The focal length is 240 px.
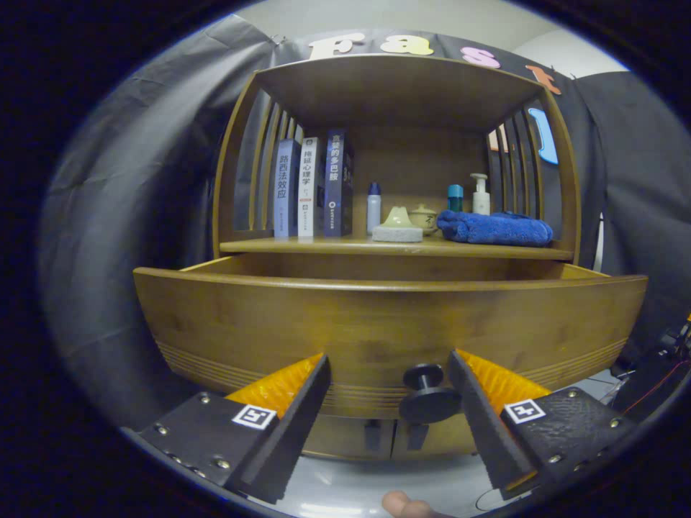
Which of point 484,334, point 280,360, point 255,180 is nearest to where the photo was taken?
point 484,334

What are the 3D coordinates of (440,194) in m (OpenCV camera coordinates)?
(0.248, -0.202, 0.573)

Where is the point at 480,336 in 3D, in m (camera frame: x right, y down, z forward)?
(0.087, 0.059, 0.129)

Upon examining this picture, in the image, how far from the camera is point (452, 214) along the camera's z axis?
0.38m

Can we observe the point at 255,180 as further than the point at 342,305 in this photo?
Yes

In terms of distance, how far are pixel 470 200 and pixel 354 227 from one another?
328mm

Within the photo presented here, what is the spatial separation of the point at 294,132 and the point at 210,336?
0.58m

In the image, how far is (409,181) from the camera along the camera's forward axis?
0.58m

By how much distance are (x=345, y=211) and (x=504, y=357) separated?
0.45m

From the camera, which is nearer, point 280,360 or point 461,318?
point 461,318

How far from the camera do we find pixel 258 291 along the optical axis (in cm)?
14.6

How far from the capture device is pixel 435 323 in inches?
5.19

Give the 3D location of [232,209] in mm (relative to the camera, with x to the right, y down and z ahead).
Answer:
(-192, -94, 354)

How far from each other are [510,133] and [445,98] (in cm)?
19.0

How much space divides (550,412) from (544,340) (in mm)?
113

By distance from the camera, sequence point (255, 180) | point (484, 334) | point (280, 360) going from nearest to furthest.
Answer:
point (484, 334)
point (280, 360)
point (255, 180)

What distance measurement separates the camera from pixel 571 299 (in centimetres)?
11.4

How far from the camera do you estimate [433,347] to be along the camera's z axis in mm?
134

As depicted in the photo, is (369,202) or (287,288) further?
(369,202)

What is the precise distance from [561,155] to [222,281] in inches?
17.91

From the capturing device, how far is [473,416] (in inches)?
2.93

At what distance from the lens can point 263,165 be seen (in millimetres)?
465

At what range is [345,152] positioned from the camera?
46.5cm
